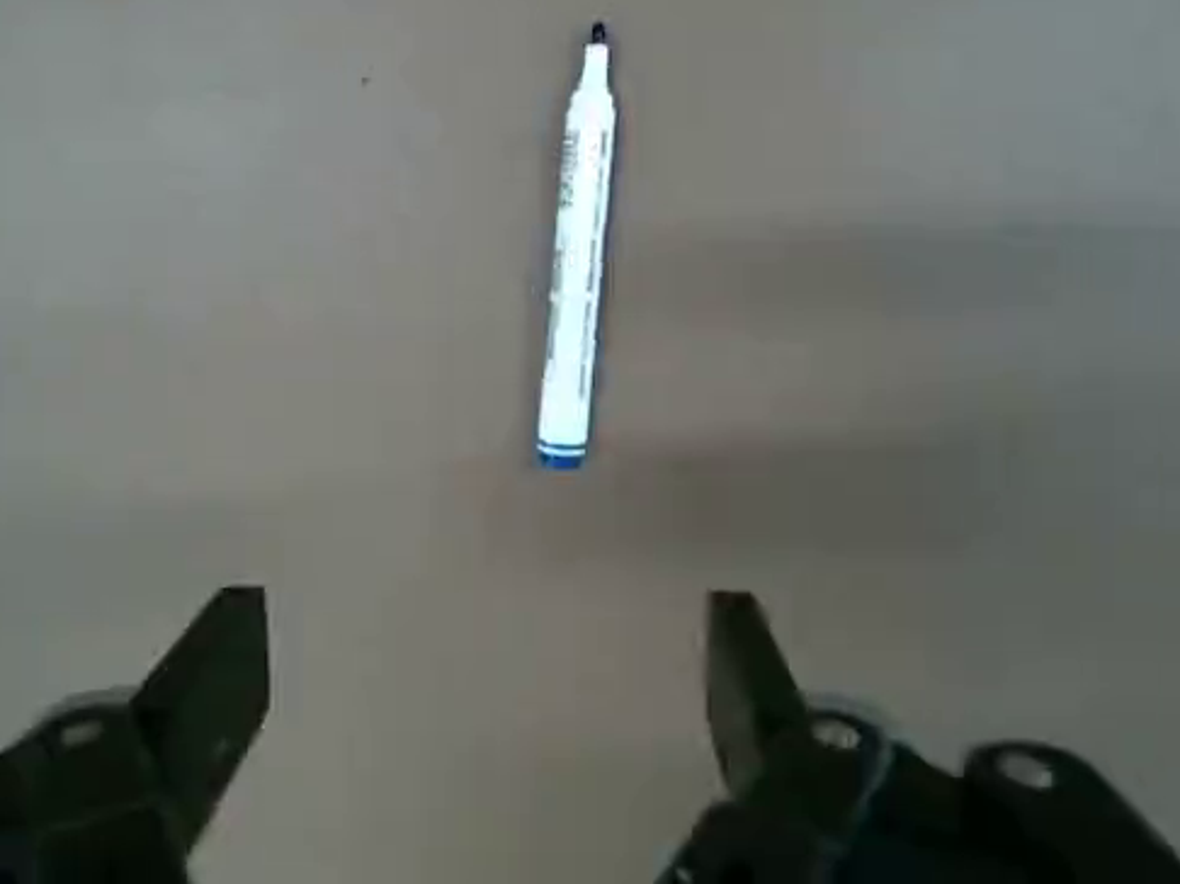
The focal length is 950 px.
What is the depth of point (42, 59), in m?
0.30
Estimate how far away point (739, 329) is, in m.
0.30
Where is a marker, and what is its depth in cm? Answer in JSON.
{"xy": [593, 112], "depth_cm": 28.9}
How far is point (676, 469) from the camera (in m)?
0.31
